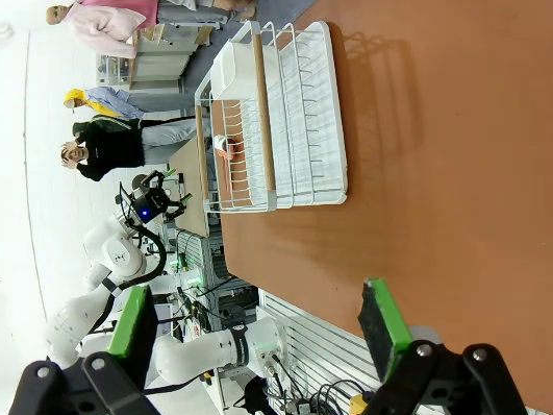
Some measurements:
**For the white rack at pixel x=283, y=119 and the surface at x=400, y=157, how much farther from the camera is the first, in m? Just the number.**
0.25

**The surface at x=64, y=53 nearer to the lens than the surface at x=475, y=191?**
no

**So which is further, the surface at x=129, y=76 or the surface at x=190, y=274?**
surface at x=129, y=76

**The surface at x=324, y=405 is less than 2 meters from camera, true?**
yes

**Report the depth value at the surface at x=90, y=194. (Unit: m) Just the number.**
3.72

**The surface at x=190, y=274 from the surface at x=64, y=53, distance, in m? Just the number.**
3.03

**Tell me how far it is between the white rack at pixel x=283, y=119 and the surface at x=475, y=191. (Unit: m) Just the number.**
0.45

